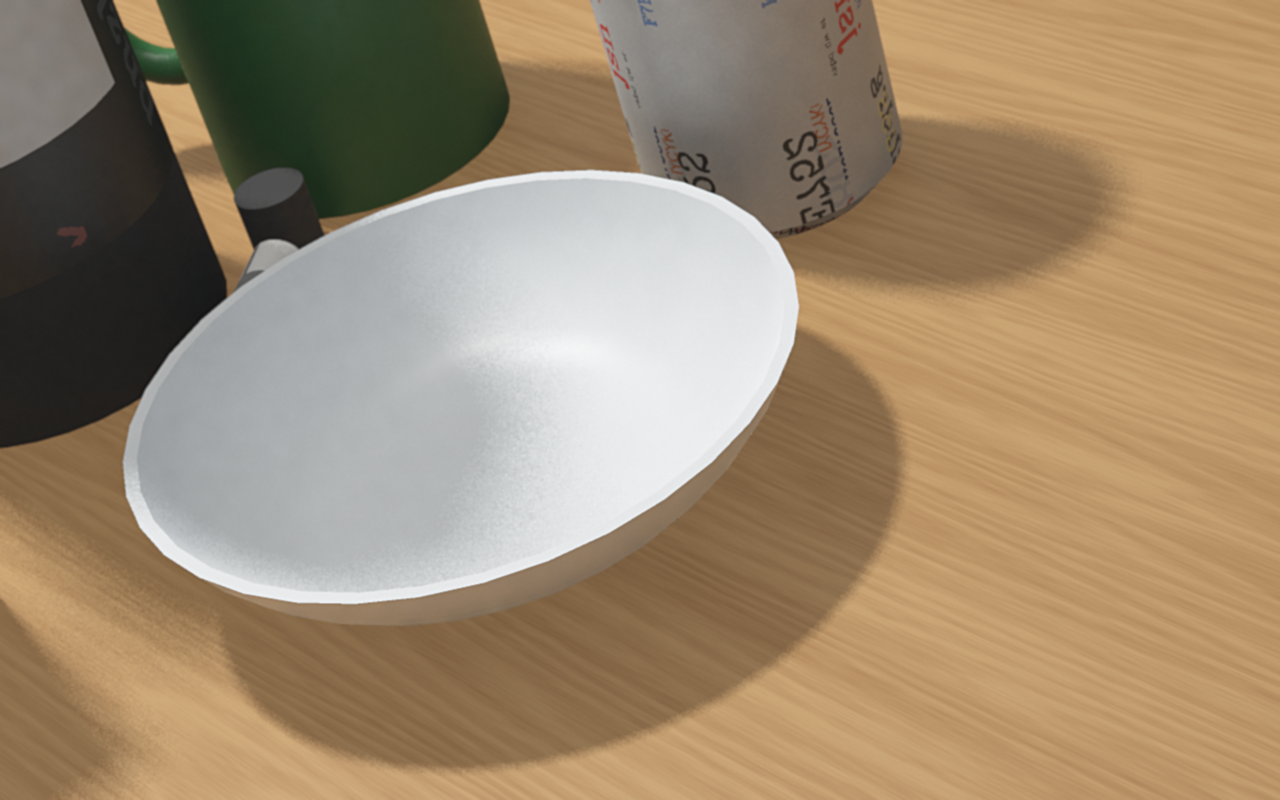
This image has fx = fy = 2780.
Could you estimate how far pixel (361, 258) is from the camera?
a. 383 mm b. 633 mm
b
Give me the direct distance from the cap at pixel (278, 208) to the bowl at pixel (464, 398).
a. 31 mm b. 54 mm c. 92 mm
c
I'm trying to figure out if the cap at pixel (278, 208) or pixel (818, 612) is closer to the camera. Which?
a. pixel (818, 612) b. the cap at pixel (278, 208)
a
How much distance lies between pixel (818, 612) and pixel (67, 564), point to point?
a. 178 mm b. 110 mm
a
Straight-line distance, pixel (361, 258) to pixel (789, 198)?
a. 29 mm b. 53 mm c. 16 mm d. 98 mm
d
